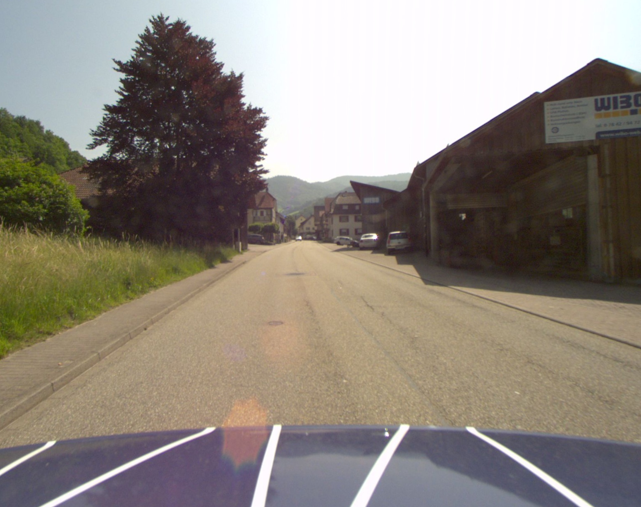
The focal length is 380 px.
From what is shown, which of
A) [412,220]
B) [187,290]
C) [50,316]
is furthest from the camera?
[412,220]

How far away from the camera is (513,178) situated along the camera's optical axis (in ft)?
66.8

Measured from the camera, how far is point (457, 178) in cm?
1998

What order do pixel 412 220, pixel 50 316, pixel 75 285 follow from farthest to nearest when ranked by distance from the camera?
1. pixel 412 220
2. pixel 75 285
3. pixel 50 316

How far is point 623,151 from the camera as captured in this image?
14006 mm

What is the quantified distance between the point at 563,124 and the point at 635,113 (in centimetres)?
210

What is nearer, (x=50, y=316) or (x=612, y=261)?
(x=50, y=316)

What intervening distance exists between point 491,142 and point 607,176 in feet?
12.6

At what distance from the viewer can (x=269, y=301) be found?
948 cm

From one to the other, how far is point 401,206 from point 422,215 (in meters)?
4.36

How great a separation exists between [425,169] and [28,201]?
78.5 ft

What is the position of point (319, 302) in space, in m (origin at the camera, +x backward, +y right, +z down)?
(-9.20, -0.11, 1.17)

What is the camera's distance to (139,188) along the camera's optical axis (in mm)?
19117

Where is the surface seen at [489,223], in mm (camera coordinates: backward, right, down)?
(-40744, 16798, -3118)

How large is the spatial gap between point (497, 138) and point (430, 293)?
291 inches

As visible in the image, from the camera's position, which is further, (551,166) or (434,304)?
(551,166)

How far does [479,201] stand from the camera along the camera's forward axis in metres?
23.4

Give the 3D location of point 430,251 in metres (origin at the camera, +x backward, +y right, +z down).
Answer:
(-24.34, 6.55, -0.19)

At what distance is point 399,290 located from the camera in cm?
1125

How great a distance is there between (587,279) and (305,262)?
12.5 metres

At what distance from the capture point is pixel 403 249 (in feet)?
85.7

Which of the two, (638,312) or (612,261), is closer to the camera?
(638,312)

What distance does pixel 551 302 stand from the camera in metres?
10.0
